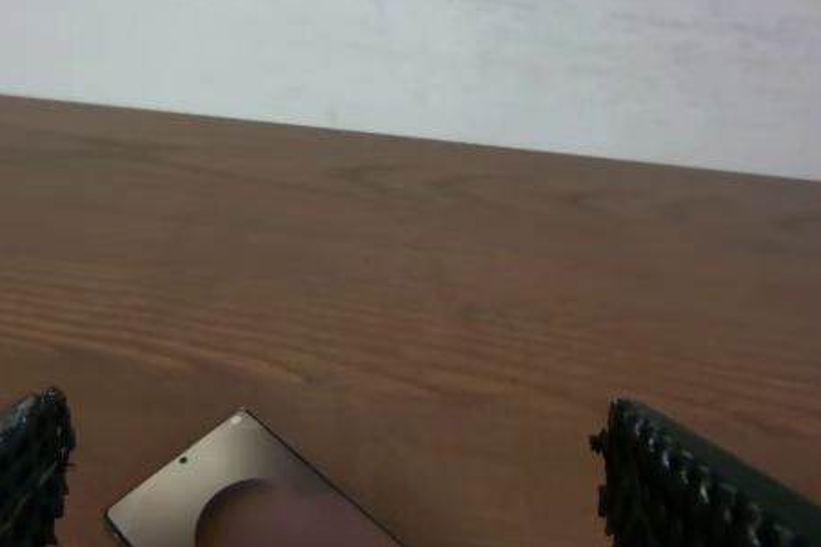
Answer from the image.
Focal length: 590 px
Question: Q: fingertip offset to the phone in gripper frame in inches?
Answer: 1.8 inches to the left, 5.6 inches down, 4.0 inches forward

